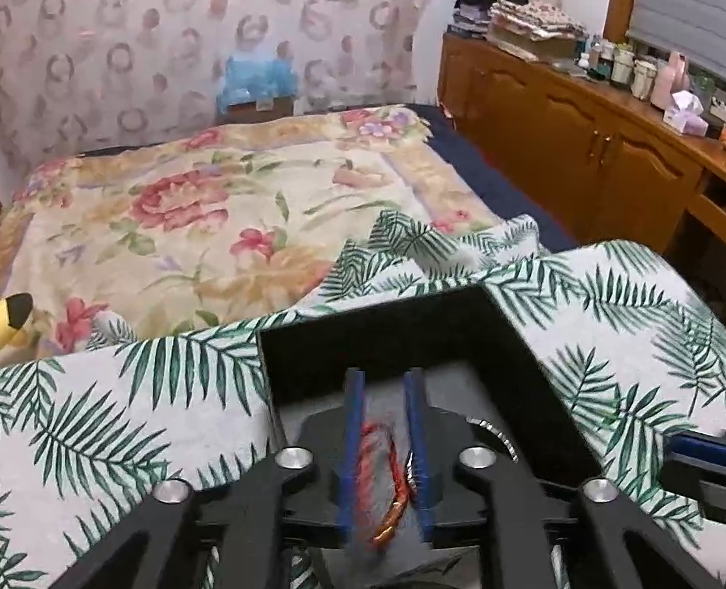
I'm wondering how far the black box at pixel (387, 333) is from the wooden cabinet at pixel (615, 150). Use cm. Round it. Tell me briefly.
About 130 cm, straight-line.
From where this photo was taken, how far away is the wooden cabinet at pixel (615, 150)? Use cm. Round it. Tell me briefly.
109 cm or so.
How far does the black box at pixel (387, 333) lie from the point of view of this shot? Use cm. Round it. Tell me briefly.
Roughly 22 cm from the viewpoint.
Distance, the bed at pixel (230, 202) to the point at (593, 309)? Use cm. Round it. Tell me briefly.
I'd say 83 cm.
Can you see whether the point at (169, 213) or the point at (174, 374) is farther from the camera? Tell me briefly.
Looks like the point at (169, 213).
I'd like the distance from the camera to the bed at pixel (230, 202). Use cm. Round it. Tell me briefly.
Roughly 90 cm.
